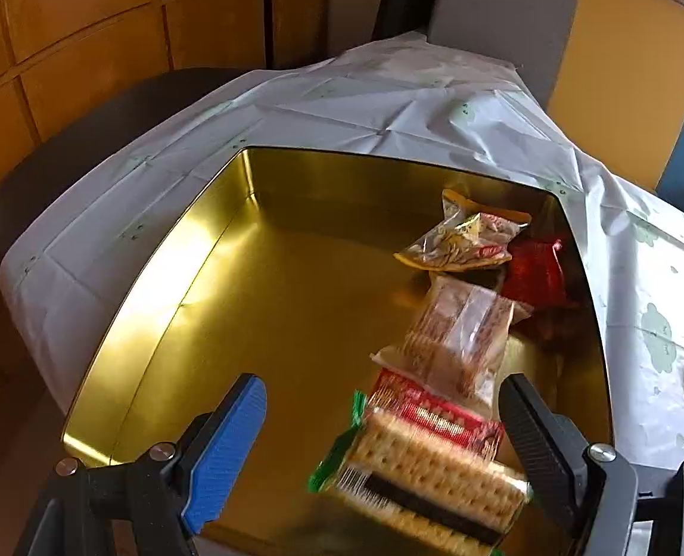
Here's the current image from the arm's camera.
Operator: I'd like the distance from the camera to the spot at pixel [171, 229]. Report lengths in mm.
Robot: Estimated at 233 mm.
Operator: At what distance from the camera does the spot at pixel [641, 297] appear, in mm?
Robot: About 252 mm from the camera.
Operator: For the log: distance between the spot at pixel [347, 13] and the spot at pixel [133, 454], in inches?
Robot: Somewhere around 59.1 in.
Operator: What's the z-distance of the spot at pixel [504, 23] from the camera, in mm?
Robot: That's 719 mm.
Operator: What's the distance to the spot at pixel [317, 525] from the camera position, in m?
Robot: Roughly 0.163 m.
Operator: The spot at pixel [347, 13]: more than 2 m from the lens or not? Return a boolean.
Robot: False
